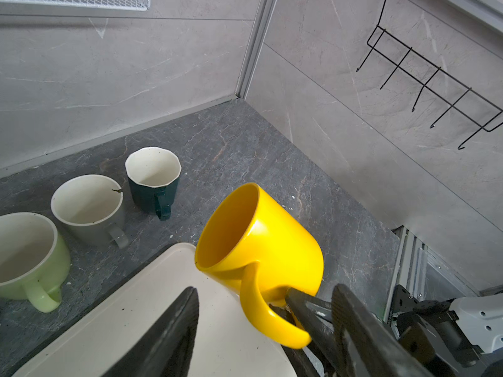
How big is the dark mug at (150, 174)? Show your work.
Real size ≈ 11.1 cm
Edges: (143, 210), (157, 147)
Apparent size = √((157 − 143)² + (210 − 147)²) = 65 px
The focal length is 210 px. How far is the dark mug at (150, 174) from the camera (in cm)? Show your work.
Distance from the camera = focal length × real size ÷ apparent size = 210 × 11.1 ÷ 65 = 35.9 cm
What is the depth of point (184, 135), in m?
0.58
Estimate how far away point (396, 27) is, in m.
0.50
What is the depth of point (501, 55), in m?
0.42
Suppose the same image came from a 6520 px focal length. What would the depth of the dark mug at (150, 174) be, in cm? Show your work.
Distance from the camera = focal length × real size ÷ apparent size = 6520 × 11.1 ÷ 65 = 1113.4 cm
